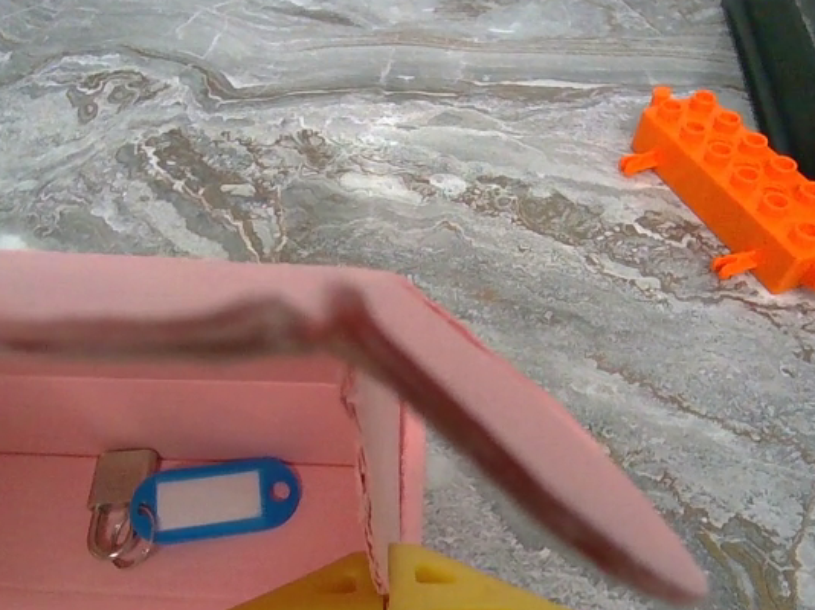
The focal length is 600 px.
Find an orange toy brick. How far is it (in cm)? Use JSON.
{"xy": [789, 234], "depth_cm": 20.9}
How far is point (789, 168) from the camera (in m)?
0.226
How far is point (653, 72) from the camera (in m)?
0.305
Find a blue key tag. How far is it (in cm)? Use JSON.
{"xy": [246, 496], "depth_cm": 16.4}
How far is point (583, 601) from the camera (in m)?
0.162
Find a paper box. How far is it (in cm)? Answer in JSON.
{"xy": [46, 386], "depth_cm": 14.7}
